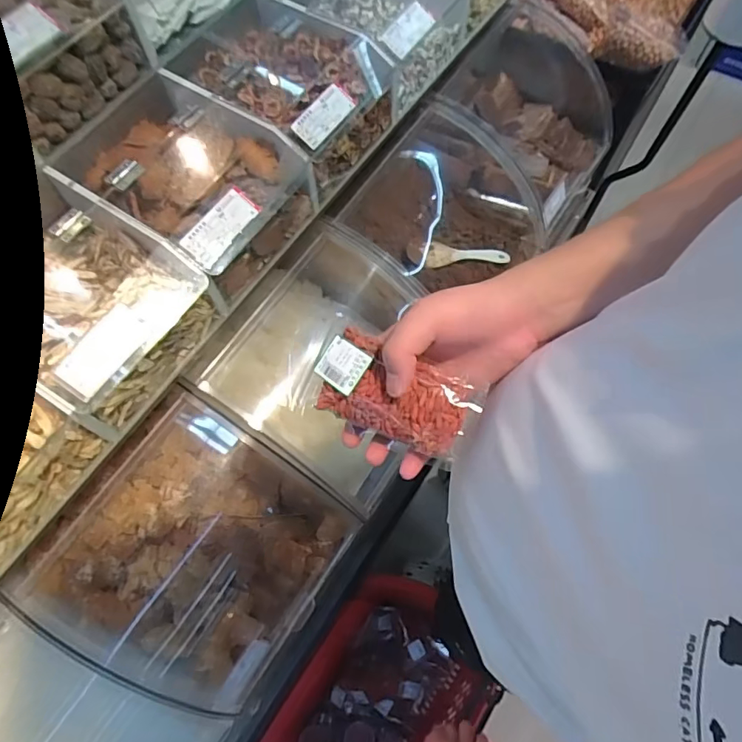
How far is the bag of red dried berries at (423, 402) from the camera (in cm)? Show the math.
Edge pixels: (318, 360), (463, 436)
Physical span ≈ 11.8 cm
Apparent span = √((463 − 318)² + (436 − 360)²) = 164 px
Focal length ≈ 520 px
Depth = focal length × physical span / apparent span = 520 × 11.8 / 164 = 37.4 cm
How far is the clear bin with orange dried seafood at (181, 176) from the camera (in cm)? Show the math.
Edge pixels: (103, 111), (283, 250)
Physical span ≈ 29.1 cm
Apparent span = √((283 − 103)² + (250 − 111)²) = 227 px
Depth = focal length × physical span / apparent span = 520 × 29.1 / 227 = 66.7 cm
